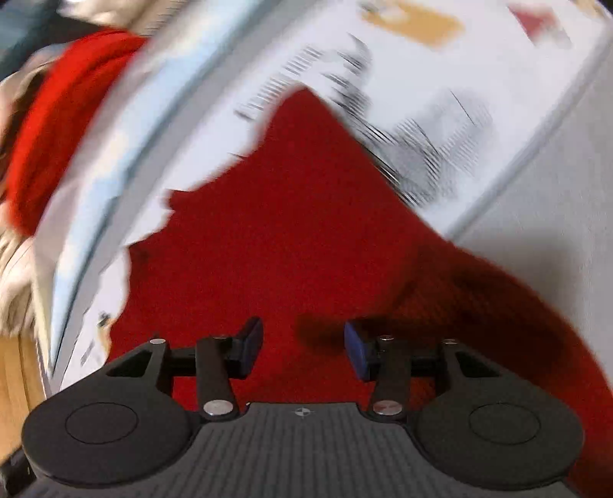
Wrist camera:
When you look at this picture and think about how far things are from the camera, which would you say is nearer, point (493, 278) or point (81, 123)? point (493, 278)
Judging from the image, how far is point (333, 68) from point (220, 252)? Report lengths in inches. 8.3
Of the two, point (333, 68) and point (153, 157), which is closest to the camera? point (333, 68)
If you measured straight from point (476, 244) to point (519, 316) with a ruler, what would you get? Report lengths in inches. 2.4
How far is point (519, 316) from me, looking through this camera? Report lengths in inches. 4.4
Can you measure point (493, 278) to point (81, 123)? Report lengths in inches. 27.4
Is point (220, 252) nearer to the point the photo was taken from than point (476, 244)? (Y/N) N
